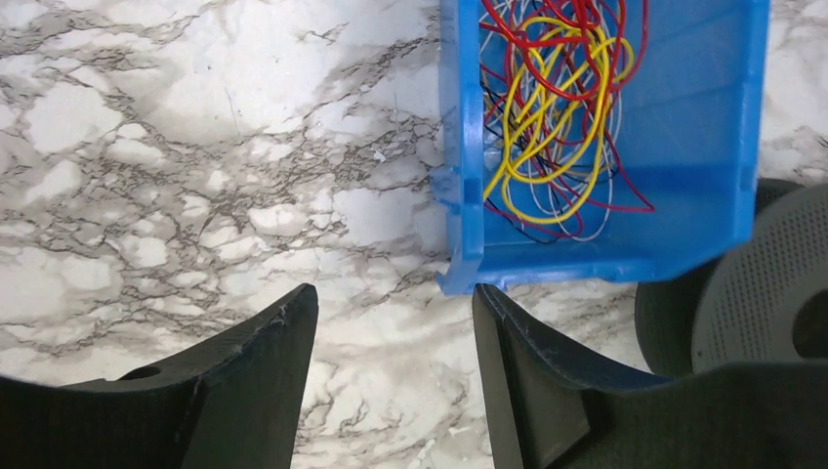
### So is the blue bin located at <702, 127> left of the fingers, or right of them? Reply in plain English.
Right!

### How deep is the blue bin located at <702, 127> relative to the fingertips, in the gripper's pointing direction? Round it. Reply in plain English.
Approx. 11 centimeters.

